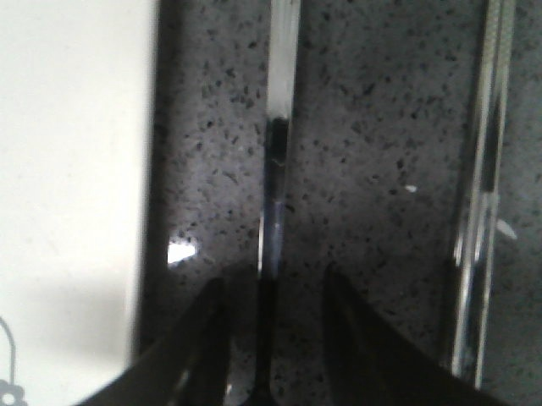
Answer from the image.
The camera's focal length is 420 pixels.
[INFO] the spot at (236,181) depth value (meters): 0.123
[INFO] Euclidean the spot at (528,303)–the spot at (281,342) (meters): 0.074
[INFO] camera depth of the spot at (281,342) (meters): 0.126
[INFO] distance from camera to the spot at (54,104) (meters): 0.120
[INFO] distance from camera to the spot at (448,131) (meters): 0.122
